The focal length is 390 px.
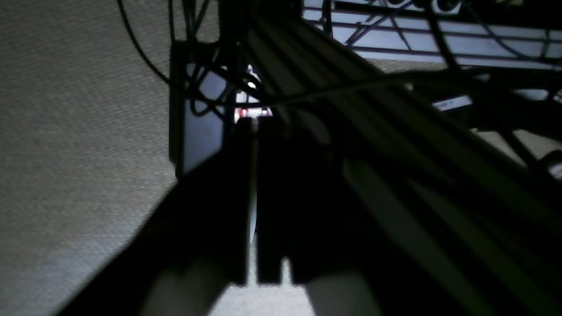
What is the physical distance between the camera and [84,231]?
667mm

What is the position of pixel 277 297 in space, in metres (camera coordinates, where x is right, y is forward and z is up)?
(-0.007, 0.891, -0.329)

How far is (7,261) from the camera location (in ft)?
2.17

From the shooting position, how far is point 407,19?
56.5 cm

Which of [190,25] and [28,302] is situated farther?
[28,302]

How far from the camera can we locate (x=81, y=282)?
720mm

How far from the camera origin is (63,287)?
71.5cm

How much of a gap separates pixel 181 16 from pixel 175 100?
0.381 feet

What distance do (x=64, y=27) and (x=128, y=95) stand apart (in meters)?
0.12

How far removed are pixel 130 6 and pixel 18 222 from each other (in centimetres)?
40.5

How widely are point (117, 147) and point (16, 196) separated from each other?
0.19 m

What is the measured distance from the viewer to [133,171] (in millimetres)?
633

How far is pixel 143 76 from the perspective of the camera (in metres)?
0.56

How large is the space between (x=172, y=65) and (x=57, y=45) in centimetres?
15.2

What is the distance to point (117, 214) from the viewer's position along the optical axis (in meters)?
0.67

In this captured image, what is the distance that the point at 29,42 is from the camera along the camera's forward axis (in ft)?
1.68

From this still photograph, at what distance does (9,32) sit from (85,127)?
0.501 ft

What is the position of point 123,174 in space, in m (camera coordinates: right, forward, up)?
(-0.260, 0.633, -0.028)

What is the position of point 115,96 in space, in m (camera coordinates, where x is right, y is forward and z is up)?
(-0.244, 0.569, 0.089)
